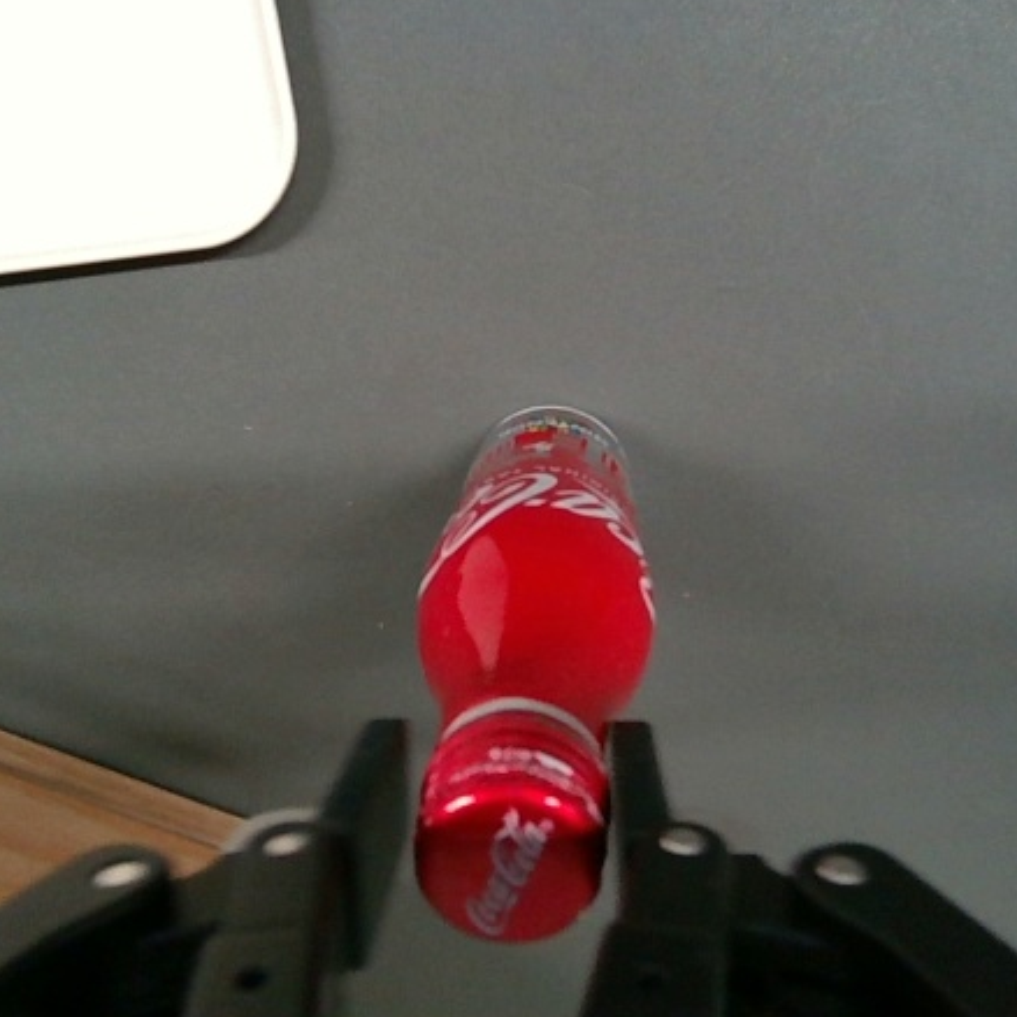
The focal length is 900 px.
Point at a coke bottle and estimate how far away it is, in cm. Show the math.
Pixel: (532, 595)
Edge pixels: (425, 672), (641, 674)
Size in the image = sqrt((641 - 425)^2 + (674 - 672)^2) = 216 px
Real size: about 4.3 cm
Distance from the camera = focal length * real size / size in the image = 900 * 4.3 / 216 = 17.9 cm
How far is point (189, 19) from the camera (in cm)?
25.8
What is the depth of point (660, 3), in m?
0.259
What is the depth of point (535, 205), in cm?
27.4
